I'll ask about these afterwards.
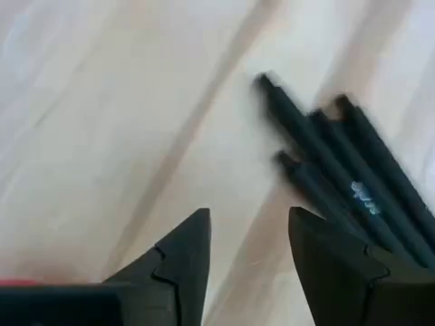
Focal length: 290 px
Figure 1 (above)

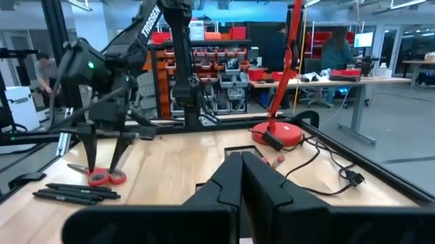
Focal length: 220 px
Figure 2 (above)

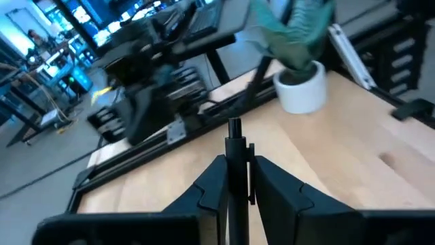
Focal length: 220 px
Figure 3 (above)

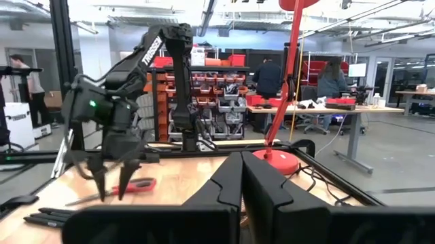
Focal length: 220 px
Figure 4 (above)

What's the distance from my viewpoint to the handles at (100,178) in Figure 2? Approx. 18.3 in.
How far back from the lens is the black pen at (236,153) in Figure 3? Approx. 4.0 in.
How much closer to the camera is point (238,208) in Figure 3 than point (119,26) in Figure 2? 176.2 in.
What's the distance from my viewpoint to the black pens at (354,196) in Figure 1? Approx. 4.9 in.
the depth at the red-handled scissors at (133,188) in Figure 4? Approx. 20.7 in.
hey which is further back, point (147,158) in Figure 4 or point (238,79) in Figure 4 Point (238,79) in Figure 4.
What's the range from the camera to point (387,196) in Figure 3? Approx. 11.4 in.
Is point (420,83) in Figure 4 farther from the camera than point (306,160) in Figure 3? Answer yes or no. Yes.
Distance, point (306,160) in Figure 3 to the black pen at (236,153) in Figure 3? Approx. 12.5 in.
